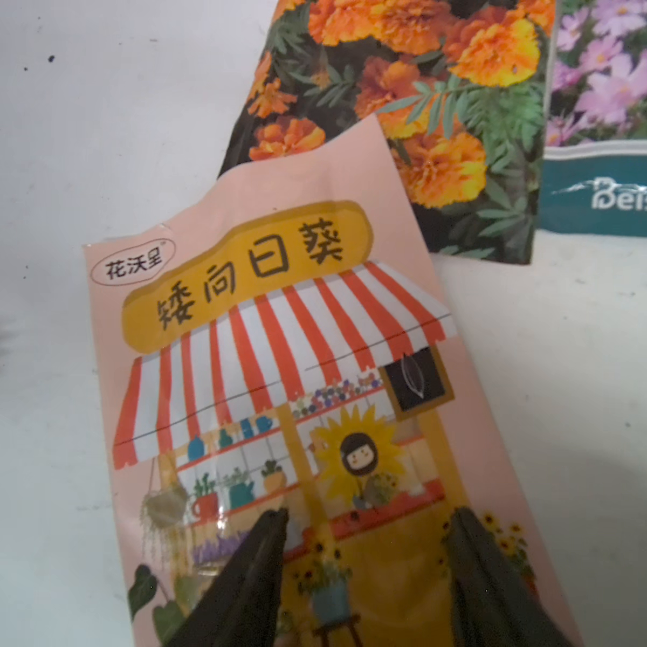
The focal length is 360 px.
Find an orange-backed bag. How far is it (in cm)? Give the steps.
Location: (291, 387)
Edge pixels: (115, 518), (476, 376)
Size in pixels = √((476 − 115)² + (518 − 376)²) = 388 px
Actual size ≈ 11.8 cm
Distance from the camera = focal length × actual size / size in pixels = 360 × 11.8 / 388 = 10.9 cm
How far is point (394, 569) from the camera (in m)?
0.095
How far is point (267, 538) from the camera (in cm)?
8.3
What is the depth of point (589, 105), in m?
0.111
